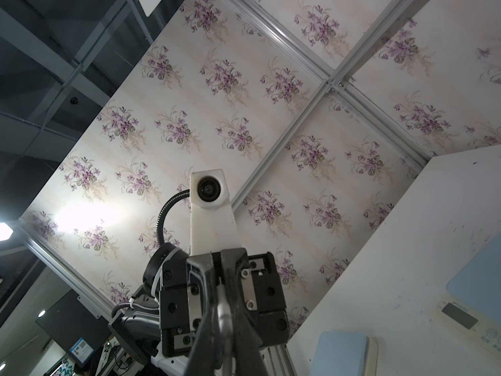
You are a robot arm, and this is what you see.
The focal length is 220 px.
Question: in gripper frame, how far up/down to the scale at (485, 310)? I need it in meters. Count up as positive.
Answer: -0.186

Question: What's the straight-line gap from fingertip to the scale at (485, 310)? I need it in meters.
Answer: 0.441

